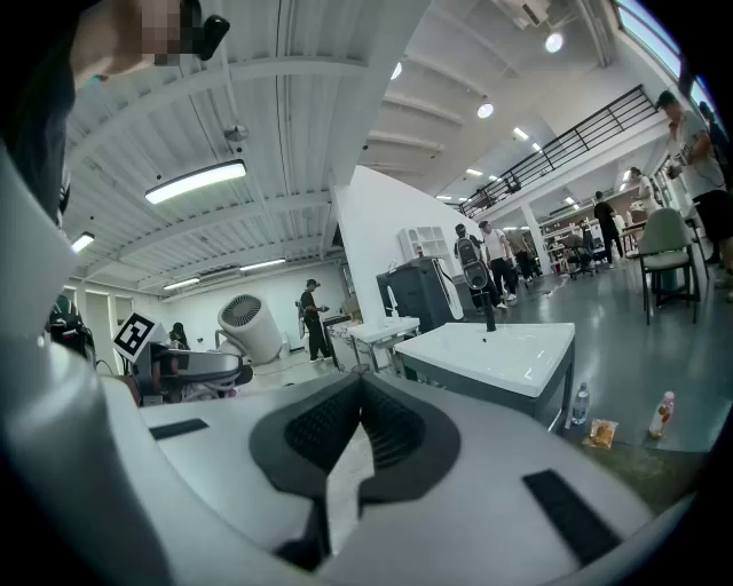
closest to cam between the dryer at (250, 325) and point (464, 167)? the dryer at (250, 325)
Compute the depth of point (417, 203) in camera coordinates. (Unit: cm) 361.8 cm
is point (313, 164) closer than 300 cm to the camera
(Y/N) Y
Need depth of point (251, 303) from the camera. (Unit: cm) 22.5 cm
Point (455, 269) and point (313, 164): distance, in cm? 320.4 cm
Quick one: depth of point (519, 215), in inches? 183.2 in
